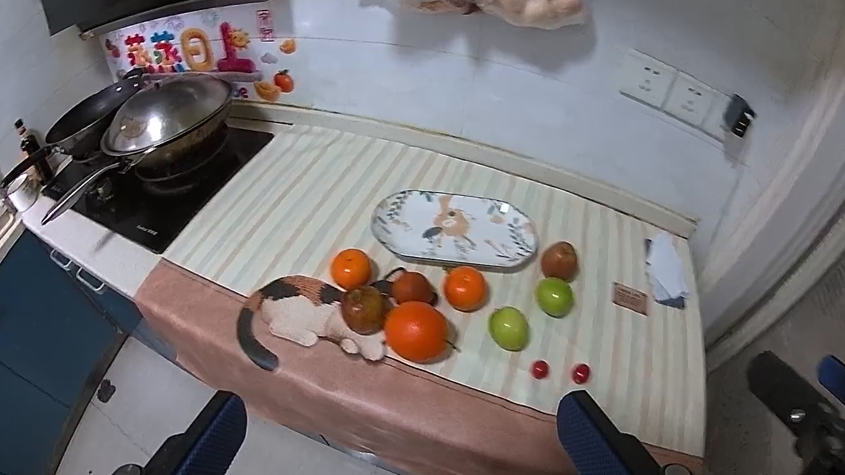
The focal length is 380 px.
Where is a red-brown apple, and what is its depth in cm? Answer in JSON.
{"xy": [560, 260], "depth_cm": 55.2}
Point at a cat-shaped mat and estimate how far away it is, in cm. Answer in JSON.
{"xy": [298, 311], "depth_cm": 54.9}
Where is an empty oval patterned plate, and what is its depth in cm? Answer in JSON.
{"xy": [455, 232], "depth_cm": 64.0}
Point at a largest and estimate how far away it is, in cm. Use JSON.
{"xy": [417, 331], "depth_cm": 46.7}
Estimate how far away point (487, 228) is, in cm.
64.8
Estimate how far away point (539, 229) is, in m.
0.660
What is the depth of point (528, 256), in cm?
58.8
